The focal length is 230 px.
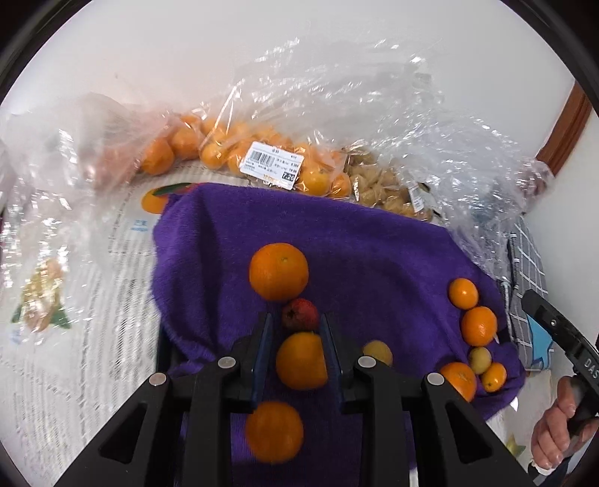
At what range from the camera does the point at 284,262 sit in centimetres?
14.5

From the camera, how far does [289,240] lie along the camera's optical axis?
0.613 feet

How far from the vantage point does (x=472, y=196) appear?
0.23m

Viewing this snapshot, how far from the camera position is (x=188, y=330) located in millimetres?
114

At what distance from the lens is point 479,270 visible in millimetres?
215

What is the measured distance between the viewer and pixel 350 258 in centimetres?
20.1

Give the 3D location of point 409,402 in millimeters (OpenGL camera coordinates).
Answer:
(41, -51, -64)

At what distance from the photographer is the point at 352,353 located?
8.6cm

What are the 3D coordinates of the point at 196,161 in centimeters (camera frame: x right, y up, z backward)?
(-11.3, 11.2, -22.8)

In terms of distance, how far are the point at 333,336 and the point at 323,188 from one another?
0.534 ft

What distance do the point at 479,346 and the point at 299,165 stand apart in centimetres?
26.1

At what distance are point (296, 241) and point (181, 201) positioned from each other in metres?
0.10

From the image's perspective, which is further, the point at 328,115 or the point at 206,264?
the point at 328,115

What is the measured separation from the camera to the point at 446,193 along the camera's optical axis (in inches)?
8.95

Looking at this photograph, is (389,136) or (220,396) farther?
(389,136)

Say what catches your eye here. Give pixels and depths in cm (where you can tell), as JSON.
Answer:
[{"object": "white price label", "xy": [271, 165], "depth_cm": 21.6}, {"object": "printed sheet", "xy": [75, 337]}, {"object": "small red fruit", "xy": [299, 314], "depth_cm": 14.3}, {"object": "large orange", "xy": [279, 271], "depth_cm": 14.3}, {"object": "purple towel", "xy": [374, 262], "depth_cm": 20.7}]

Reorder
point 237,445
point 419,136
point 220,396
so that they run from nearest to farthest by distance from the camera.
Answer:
point 220,396, point 237,445, point 419,136

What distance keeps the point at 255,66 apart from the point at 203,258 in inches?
8.22
